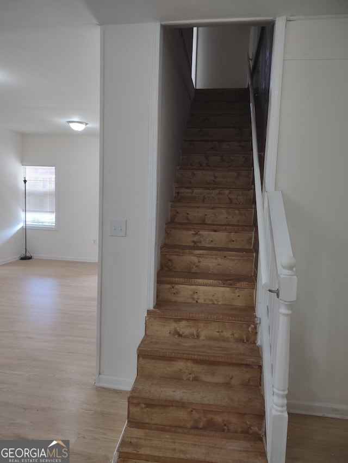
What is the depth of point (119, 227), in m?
2.361
